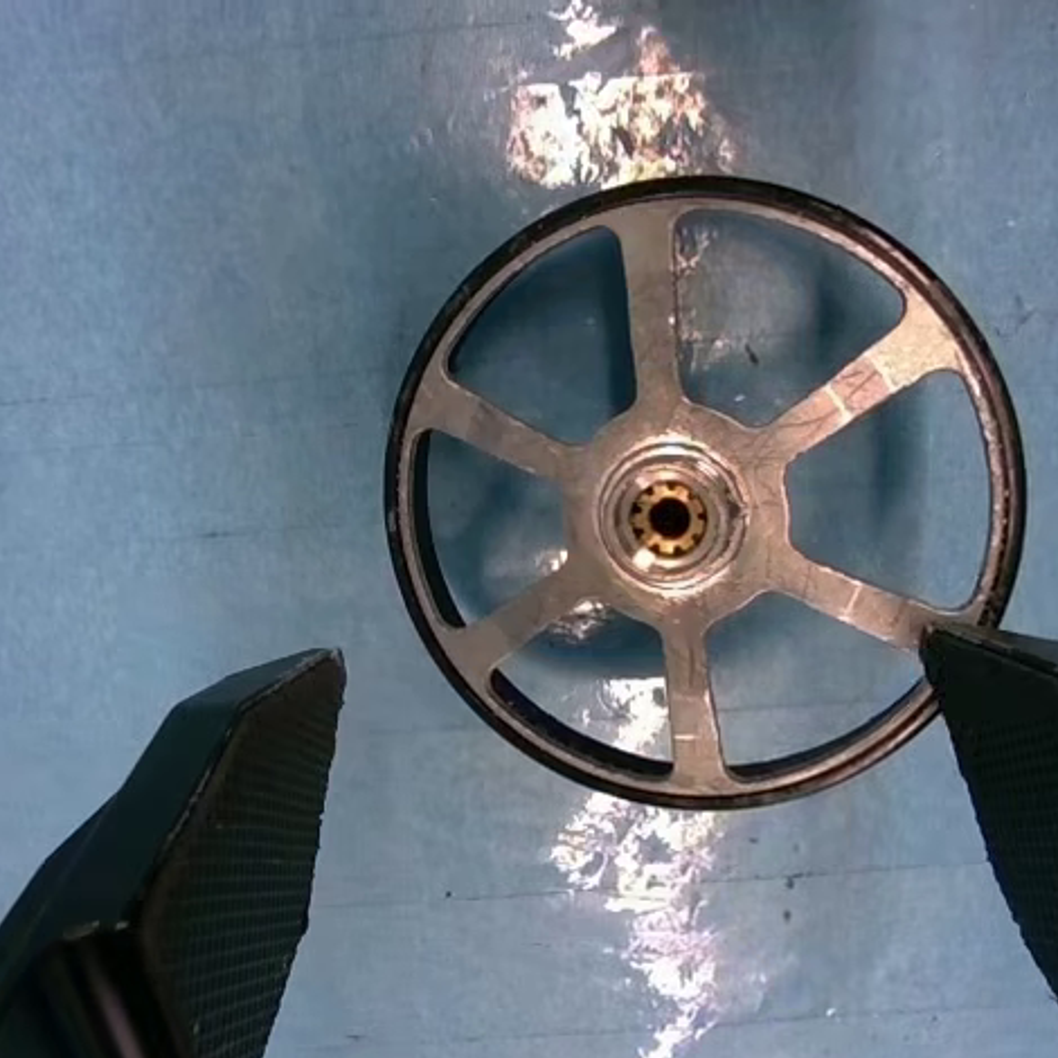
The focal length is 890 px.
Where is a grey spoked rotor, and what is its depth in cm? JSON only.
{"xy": [676, 496], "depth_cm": 11.5}
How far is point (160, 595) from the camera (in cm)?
15.4
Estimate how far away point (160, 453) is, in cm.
14.7
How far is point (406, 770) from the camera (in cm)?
16.4
